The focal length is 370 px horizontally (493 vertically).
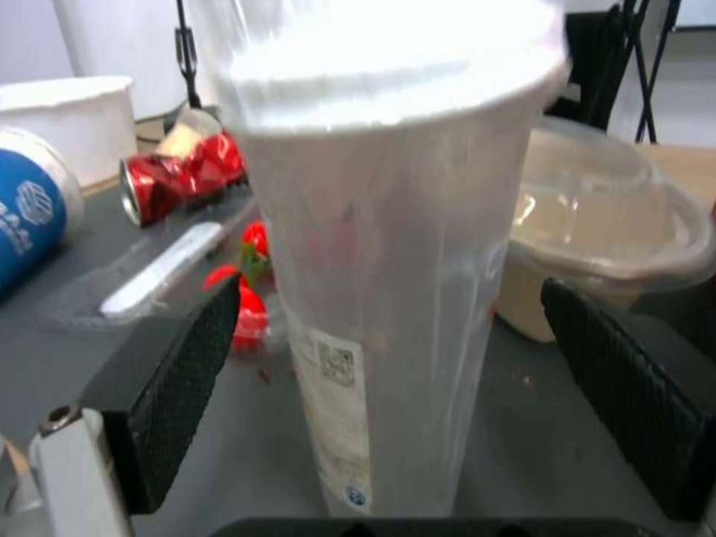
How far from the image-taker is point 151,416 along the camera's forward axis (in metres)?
0.074

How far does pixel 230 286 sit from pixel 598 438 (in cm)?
19.0

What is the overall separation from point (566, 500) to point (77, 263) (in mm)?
431

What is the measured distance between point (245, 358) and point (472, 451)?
156 millimetres

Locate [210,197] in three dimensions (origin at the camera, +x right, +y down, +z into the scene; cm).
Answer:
(-17.5, -6.4, 42.5)

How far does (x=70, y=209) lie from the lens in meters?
0.360

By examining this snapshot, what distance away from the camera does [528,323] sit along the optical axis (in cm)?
22.9

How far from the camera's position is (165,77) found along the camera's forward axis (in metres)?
0.961

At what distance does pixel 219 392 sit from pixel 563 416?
0.205 m

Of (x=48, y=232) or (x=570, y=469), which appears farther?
(x=48, y=232)

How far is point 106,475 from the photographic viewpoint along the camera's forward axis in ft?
0.205

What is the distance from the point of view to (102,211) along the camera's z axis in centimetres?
44.5

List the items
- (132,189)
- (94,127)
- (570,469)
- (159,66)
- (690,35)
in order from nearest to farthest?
1. (570,469)
2. (132,189)
3. (94,127)
4. (159,66)
5. (690,35)

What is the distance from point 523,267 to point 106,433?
0.205 m

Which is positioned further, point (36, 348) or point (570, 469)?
point (36, 348)

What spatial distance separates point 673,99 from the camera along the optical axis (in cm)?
200.2

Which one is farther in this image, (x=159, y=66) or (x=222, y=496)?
(x=159, y=66)

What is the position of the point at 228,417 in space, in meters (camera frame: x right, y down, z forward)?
(-0.079, 0.068, 0.218)

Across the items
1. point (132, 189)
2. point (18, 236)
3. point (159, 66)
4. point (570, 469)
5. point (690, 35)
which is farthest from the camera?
point (690, 35)

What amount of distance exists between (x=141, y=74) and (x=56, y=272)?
0.826 metres

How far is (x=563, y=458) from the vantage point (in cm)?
17.8

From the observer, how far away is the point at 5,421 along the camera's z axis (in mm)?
221

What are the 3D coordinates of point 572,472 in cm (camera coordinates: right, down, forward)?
(10.4, 7.5, 17.3)
